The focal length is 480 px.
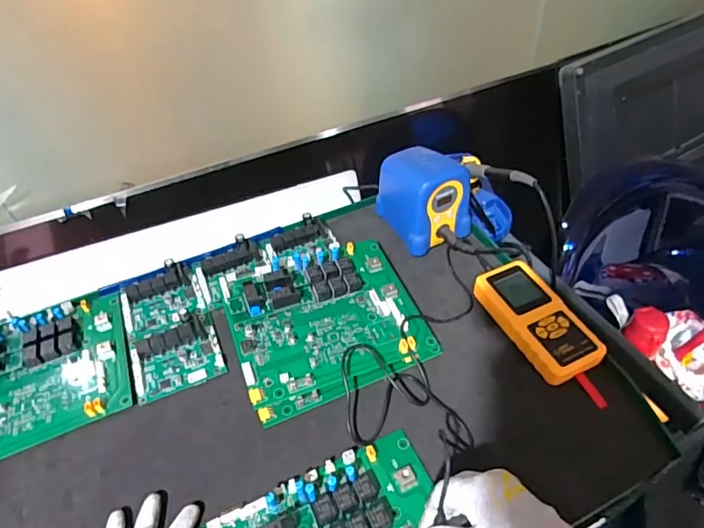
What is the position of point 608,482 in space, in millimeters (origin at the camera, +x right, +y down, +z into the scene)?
(229, 195, 426)

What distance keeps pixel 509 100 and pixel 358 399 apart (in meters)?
0.973

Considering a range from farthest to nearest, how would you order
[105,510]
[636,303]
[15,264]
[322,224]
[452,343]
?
[636,303] > [15,264] > [322,224] > [452,343] > [105,510]

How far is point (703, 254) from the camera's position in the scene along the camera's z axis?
0.905 metres

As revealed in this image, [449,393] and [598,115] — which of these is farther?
[598,115]

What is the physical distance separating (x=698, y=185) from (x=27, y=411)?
3.333 ft

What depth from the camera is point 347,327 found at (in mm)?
523

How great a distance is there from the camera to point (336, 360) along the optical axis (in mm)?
498

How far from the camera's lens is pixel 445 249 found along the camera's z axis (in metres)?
0.624

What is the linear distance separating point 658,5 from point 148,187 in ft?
5.614

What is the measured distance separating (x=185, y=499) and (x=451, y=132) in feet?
3.833

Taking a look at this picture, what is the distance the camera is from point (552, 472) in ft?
1.454

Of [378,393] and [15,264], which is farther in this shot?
[15,264]

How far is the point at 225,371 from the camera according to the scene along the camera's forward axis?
525mm

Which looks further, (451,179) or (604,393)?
(451,179)

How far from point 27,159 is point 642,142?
1.192 m

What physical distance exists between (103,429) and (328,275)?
0.284 m

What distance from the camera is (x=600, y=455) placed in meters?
0.442

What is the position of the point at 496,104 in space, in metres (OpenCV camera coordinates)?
(0.371, -0.411, 1.229)

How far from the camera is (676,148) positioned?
3.422 feet

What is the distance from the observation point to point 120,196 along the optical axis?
87.2 centimetres

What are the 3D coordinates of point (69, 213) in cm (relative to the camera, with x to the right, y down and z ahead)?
(-50.8, -9.2, 85.9)

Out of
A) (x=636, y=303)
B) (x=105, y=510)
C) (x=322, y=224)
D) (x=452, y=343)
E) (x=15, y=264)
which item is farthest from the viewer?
(x=636, y=303)
